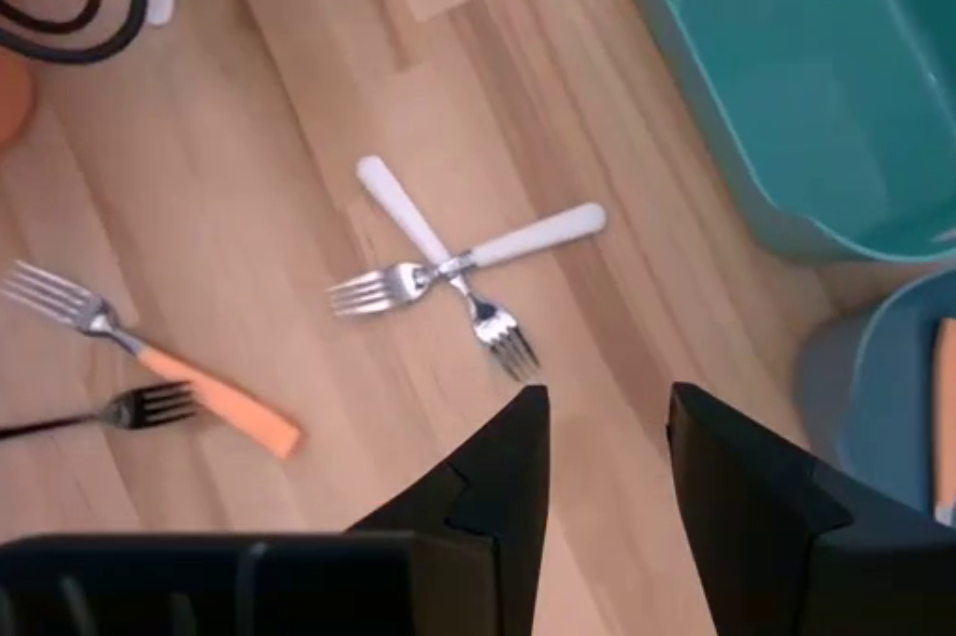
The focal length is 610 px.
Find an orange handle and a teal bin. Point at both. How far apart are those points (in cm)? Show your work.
Orange handle: at (266, 427), depth: about 35.5 cm
Teal bin: at (923, 96), depth: about 37.9 cm
Offset across the image: about 45.0 cm
Depth offset = 37.9 - 35.5 = 2.4 cm
Total distance = sqrt(offset across the image^2 + depth offset^2) = sqrt(45.0^2 + 2.4^2) = 45.1 cm
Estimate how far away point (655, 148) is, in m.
0.381
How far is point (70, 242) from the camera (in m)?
0.377
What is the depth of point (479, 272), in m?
0.374
